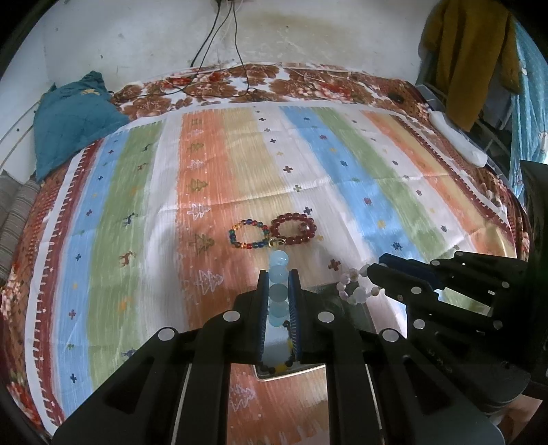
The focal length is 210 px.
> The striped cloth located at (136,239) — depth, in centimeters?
The camera is separated from the striped cloth located at (136,239) by 30.0 centimeters.
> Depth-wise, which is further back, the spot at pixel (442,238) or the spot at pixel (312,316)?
Of the spot at pixel (442,238) and the spot at pixel (312,316), the one farther from the camera is the spot at pixel (442,238).
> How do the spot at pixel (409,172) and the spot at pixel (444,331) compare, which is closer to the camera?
Depth-wise, of the spot at pixel (409,172) and the spot at pixel (444,331), the nearer is the spot at pixel (444,331).
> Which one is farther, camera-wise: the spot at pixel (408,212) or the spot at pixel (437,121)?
Given the spot at pixel (408,212) and the spot at pixel (437,121), the farther one from the lens is the spot at pixel (437,121).
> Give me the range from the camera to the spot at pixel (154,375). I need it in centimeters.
The picture puts the spot at pixel (154,375) at a depth of 4.4 centimeters.
